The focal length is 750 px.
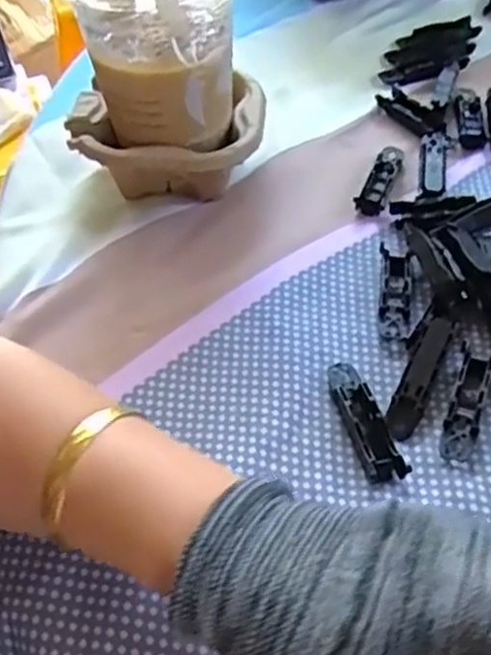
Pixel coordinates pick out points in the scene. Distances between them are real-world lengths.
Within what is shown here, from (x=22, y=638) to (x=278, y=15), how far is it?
0.511 meters

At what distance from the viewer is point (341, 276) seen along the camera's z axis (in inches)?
15.59

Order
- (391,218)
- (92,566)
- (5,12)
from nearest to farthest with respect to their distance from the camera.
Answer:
(92,566) < (391,218) < (5,12)

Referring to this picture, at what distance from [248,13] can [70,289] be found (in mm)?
338

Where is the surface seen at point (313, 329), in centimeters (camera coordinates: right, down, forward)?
(3.4, 0.2, 37.0)

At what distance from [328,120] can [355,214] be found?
0.098 m

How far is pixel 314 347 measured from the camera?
361 mm

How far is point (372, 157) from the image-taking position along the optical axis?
1.526 ft

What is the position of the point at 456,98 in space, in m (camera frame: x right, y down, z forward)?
(0.140, -0.150, 0.504)

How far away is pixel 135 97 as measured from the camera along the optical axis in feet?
1.321

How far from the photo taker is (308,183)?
17.74 inches

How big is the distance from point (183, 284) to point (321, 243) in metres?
0.080

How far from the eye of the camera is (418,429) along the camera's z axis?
1.074 ft

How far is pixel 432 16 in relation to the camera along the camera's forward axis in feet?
1.943

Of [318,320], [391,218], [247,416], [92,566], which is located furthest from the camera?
[391,218]

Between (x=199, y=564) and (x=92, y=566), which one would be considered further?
(x=92, y=566)

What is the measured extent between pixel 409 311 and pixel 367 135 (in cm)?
16.1

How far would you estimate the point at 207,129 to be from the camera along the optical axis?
420 mm

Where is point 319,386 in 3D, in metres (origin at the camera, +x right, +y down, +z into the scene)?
(0.035, 0.028, 0.345)

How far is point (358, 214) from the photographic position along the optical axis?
431 mm

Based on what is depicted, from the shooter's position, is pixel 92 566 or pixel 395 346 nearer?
pixel 92 566

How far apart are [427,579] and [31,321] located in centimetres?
25.6
